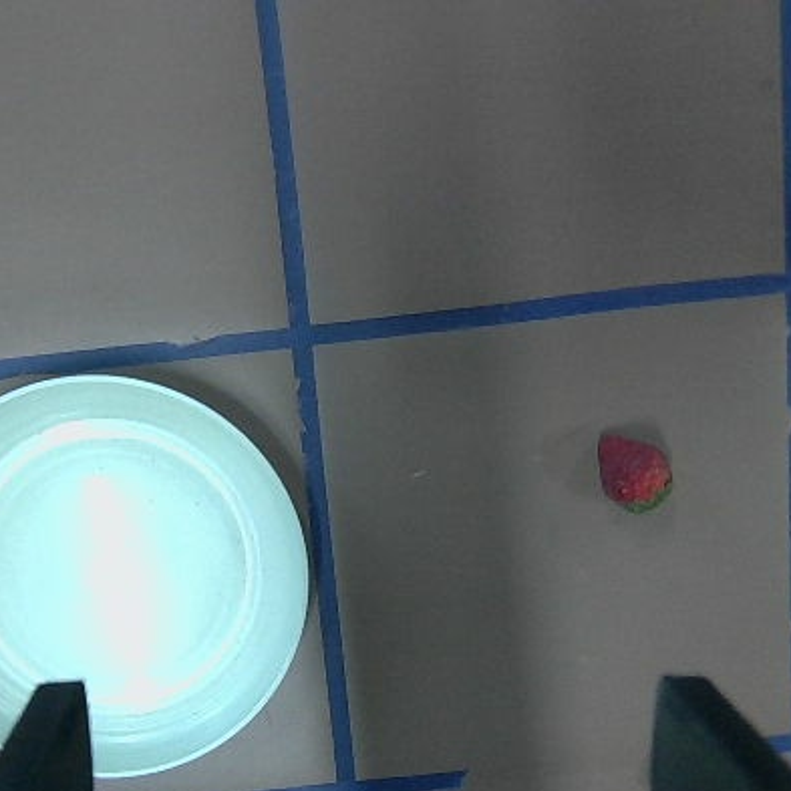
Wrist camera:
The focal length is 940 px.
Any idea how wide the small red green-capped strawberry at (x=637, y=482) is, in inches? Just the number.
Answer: 1.2
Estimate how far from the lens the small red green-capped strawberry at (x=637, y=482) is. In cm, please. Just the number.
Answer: 43.6
